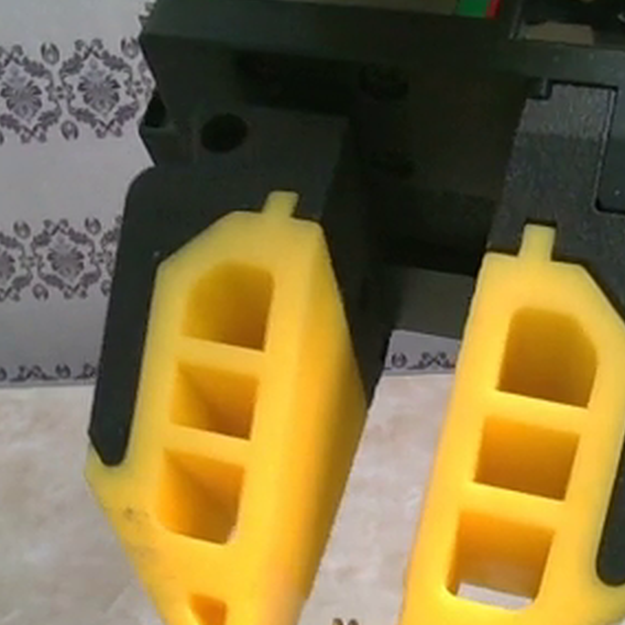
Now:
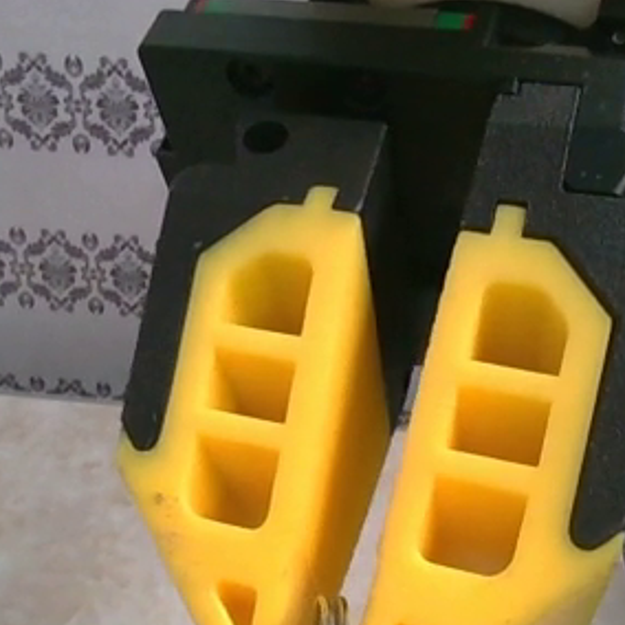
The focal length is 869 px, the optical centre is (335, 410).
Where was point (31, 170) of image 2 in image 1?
[26, 164]
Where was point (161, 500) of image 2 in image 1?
moved
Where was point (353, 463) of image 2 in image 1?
moved
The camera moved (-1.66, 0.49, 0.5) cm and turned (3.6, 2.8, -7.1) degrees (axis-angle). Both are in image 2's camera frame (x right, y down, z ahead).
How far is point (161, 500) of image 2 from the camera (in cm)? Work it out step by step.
Match in image 1: it moved, so can't triangulate
Depth by eye ≈ 10.5 cm
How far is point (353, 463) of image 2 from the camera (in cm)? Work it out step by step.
Match in image 1: it moved, so can't triangulate
Depth by eye ≈ 11.8 cm
